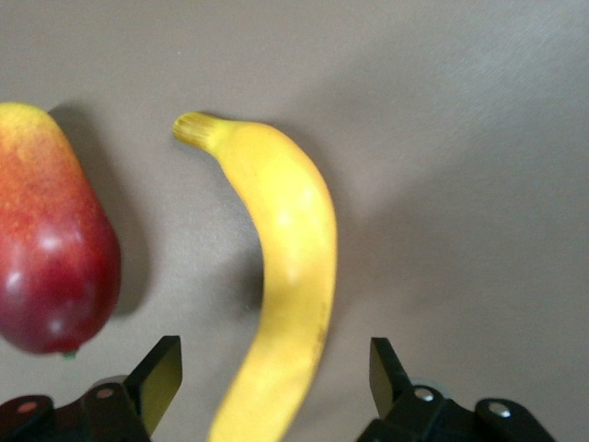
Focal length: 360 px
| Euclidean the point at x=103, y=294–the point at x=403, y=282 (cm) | 15.2 |
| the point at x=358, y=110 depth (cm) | 18.3 |
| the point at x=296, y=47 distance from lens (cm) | 18.1 |
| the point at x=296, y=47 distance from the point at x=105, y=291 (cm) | 15.5 |
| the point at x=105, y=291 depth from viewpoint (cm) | 17.2 |
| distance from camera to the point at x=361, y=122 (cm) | 18.3 |
